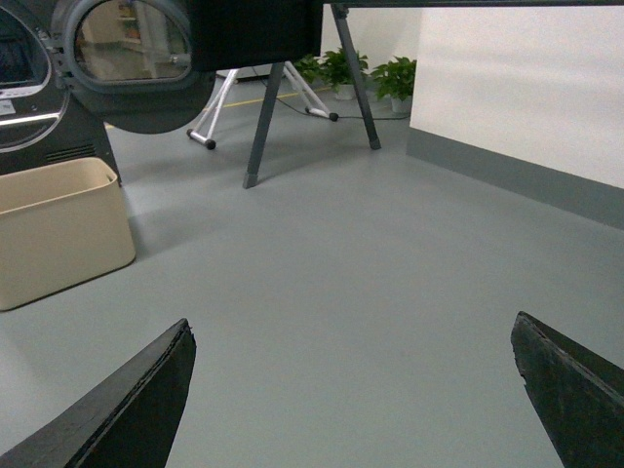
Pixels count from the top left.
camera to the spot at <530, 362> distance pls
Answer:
about 9.1 centimeters
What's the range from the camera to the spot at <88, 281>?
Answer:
about 98.0 centimeters
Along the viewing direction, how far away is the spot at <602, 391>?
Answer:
about 7.2 centimeters
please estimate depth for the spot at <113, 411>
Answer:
about 6.8 centimeters
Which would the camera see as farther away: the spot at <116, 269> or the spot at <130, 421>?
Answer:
the spot at <116, 269>
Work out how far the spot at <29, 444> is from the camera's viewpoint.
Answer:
about 6.2 centimeters
